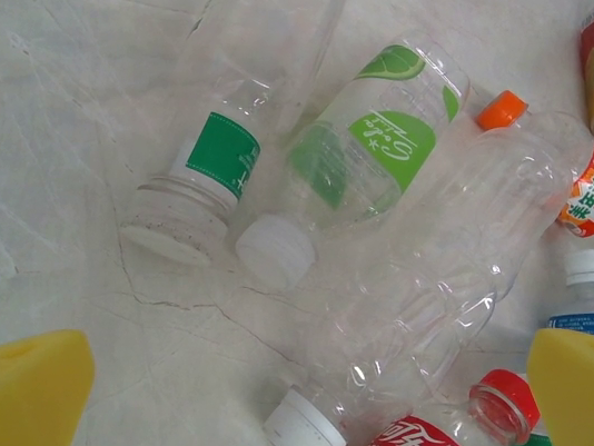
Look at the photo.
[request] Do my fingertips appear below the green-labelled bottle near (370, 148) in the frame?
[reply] Yes.
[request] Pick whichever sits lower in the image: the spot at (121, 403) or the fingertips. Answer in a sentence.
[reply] In the image, the spot at (121, 403) appears lower than the fingertips.
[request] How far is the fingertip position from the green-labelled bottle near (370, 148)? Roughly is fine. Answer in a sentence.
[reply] I estimate 12 cm.
